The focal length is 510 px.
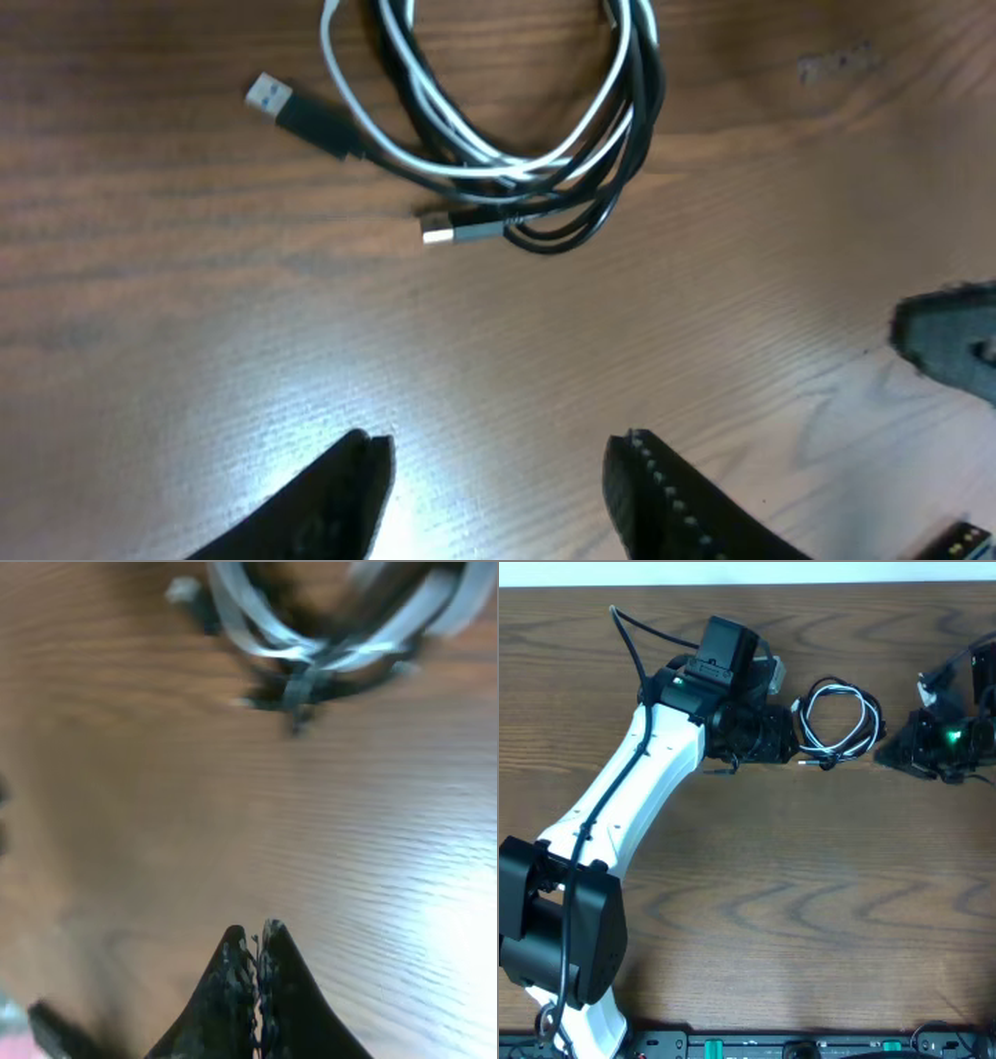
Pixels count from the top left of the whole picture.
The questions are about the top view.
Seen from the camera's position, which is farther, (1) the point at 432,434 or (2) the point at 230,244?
(1) the point at 432,434

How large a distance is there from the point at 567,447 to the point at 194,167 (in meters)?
0.213

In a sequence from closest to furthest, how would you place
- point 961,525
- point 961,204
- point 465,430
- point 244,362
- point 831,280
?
point 244,362 → point 465,430 → point 831,280 → point 961,204 → point 961,525

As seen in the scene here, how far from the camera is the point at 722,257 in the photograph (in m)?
0.296

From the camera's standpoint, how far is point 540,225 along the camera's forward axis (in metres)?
0.243

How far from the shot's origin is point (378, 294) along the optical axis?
8.47 inches

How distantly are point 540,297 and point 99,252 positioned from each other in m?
0.177

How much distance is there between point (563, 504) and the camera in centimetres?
27.1

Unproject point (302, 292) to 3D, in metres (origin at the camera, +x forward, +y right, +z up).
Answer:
(0.202, -0.080, -0.005)

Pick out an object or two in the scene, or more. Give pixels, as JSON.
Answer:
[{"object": "white cable", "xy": [417, 162]}]

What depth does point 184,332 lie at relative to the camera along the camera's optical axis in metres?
0.187

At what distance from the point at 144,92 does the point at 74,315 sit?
80 millimetres

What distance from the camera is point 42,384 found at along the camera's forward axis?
0.171 metres

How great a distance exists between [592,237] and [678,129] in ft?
0.261

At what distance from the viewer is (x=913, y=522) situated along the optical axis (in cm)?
43.3

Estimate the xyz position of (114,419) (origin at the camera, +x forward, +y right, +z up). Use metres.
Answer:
(0.181, -0.140, -0.050)

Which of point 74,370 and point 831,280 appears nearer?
point 74,370

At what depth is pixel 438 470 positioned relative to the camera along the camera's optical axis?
0.779 ft
